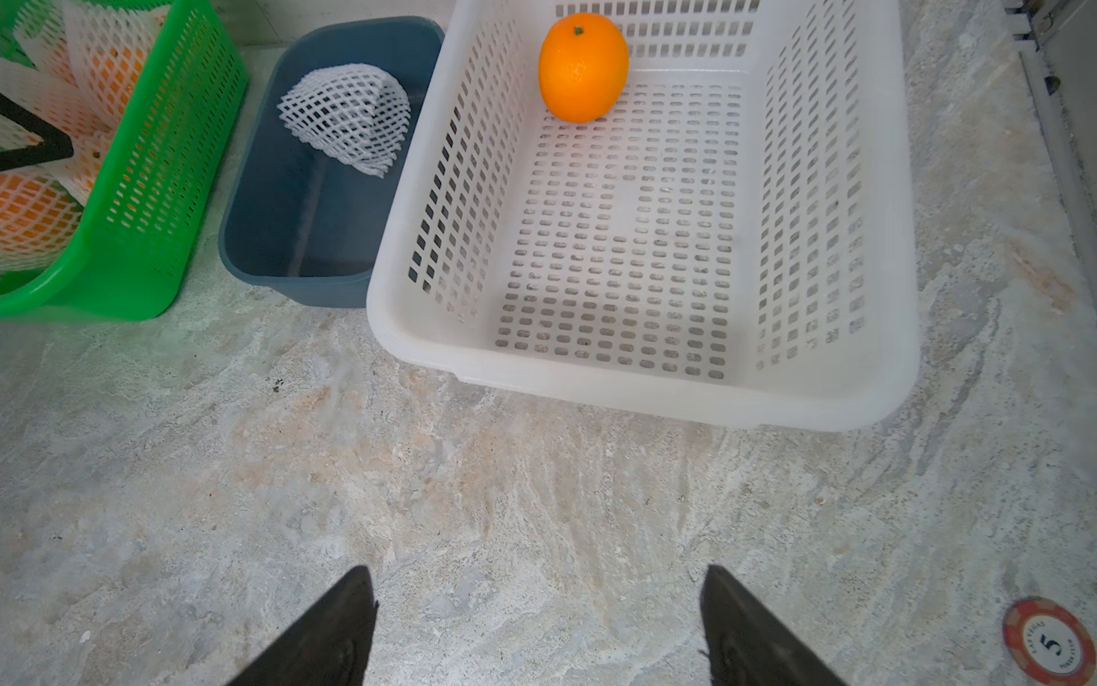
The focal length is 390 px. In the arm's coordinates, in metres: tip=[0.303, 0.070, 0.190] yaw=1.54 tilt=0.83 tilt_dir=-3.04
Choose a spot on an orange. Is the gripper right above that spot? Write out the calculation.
Orange: at (584, 51)
Going straight down, the gripper lands at: (571, 541)
Offset right in the image ≈ 0.023 m
Offset up in the image ≈ 0.335 m
Image right, in the arm's axes = (cos(yaw), sin(yaw)) = (cos(1.54), sin(1.54)) = (0.031, 1.000)
Image up, in the arm's axes = (-sin(yaw), cos(yaw)) = (-1.000, 0.031)
Move = offset right × image right + offset up × image up = 0.023 × (0.031, 1.000) + 0.335 × (-1.000, 0.031) = (-0.334, 0.033) m
New position = tip + move = (0.303, 0.070) + (-0.334, 0.033) = (-0.031, 0.103) m
Length of the move = √((-0.334)² + 0.033²) = 0.336 m
Lined up (within 0.02 m)? 0.336 ≥ 0.02, so no
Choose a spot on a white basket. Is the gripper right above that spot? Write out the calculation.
White basket: at (664, 260)
Going straight down, the gripper lands at: (571, 541)
Offset right in the image ≈ 0.078 m
Offset up in the image ≈ 0.189 m
Image right, in the arm's axes = (cos(yaw), sin(yaw)) = (cos(1.54), sin(1.54)) = (0.031, 1.000)
Image up, in the arm's axes = (-sin(yaw), cos(yaw)) = (-1.000, 0.031)
Move = offset right × image right + offset up × image up = 0.078 × (0.031, 1.000) + 0.189 × (-1.000, 0.031) = (-0.187, 0.084) m
New position = tip + move = (0.303, 0.070) + (-0.187, 0.084) = (0.116, 0.154) m
Length of the move = √((-0.187)² + 0.084²) = 0.205 m
Lined up (within 0.02 m)? 0.205 ≥ 0.02, so no
